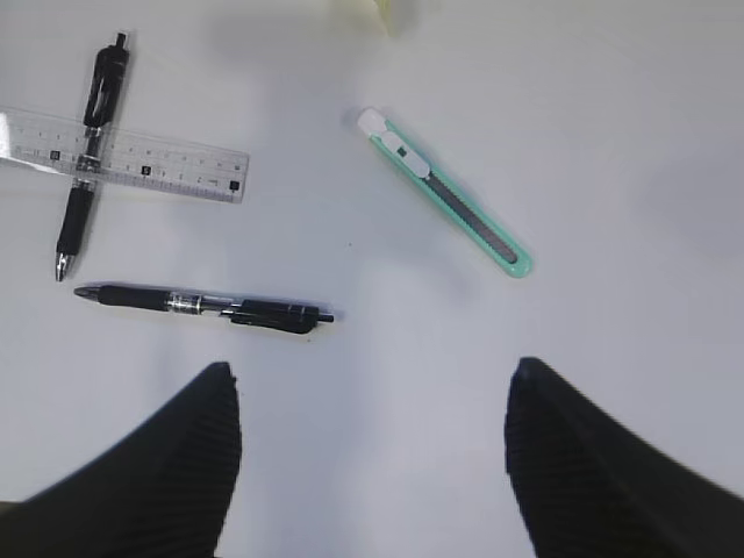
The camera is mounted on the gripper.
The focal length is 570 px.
1. Is the teal knife at <446, 192> less than 3 inches from the gripper's fingertips?
no
2. Right or left: which way to slide the gripper toward the pen at <204, 303>?
left
3. How far left or right should I steer the arm to line up with the ruler at <127, 158>?
left 5.3 inches
